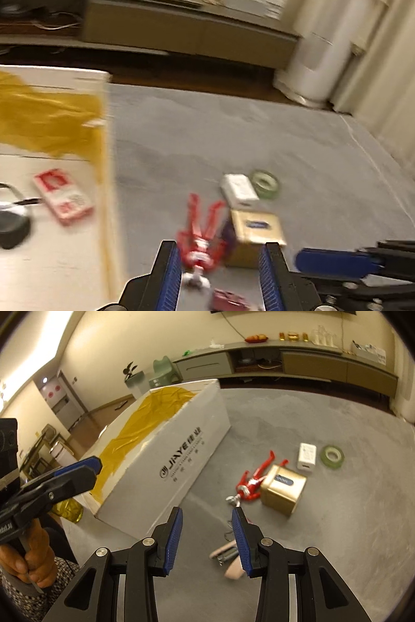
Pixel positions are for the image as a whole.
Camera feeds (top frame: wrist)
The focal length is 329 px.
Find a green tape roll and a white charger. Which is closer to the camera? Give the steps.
Green tape roll: at (265, 184), depth ~ 46.6 cm
White charger: at (238, 189), depth ~ 41.0 cm
Compare the depths: 41.0 < 46.6
Closer: white charger
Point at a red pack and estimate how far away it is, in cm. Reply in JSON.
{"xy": [61, 196], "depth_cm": 30.9}
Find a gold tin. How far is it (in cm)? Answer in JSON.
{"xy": [253, 237], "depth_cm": 31.6}
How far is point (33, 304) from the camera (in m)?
0.229
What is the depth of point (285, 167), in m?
0.524
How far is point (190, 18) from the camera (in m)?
1.435
